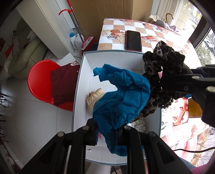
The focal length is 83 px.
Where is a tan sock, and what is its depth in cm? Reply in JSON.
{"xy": [94, 96], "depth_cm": 23.1}
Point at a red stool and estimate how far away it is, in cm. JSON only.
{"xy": [39, 83], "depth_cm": 44.3}
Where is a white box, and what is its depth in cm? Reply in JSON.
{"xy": [80, 75], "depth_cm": 20.4}
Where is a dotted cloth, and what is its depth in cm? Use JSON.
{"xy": [140, 125], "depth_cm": 20.5}
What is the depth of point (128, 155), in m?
0.05
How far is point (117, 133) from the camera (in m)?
0.07
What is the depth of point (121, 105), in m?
0.07
